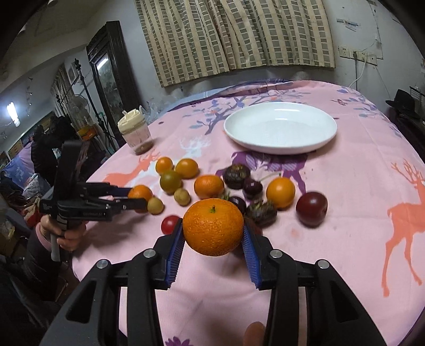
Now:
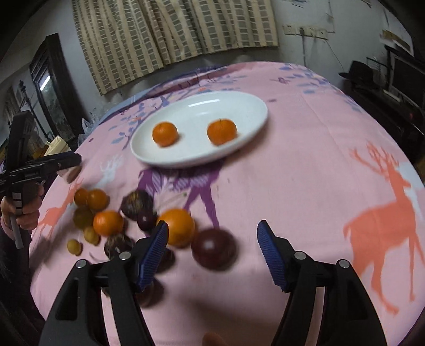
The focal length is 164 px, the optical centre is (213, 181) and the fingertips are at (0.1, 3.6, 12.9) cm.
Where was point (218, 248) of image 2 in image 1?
[319, 204]
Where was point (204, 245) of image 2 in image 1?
[309, 201]
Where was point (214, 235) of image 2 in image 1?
[316, 196]
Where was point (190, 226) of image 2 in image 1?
[293, 191]
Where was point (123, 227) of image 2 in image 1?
[223, 191]
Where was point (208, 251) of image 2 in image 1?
[312, 205]
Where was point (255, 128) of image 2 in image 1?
[329, 136]
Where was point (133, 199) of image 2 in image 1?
[237, 170]
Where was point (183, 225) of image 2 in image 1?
[290, 190]
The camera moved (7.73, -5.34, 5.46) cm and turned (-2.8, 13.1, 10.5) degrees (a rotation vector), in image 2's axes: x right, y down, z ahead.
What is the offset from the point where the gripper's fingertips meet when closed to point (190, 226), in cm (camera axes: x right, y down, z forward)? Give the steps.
Match in image 1: (293, 191)
Lens distortion: too large to triangulate
Estimated depth ≈ 14.7 cm
Right of the camera ≈ -2.2 cm
Down from the camera ≈ 4.1 cm
Offset = (right, down, depth) − fingertips = (-2.2, 4.1, 14.7) − (0.1, 3.6, 12.9) = (-2.3, 0.5, 1.8) cm
Would the fingertips close on that exact spot? no
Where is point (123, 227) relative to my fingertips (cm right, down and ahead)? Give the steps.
Match in image 1: (223, 191)
Lens distortion: too large to triangulate
Estimated depth ≈ 19.1 cm
Right of the camera ≈ -12.1 cm
Down from the camera ≈ 6.1 cm
Offset = (right, down, depth) − fingertips = (-12.1, 6.1, 19.1) − (0.1, 3.6, 12.9) = (-12.2, 2.5, 6.2) cm
Would the fingertips close on that exact spot? no
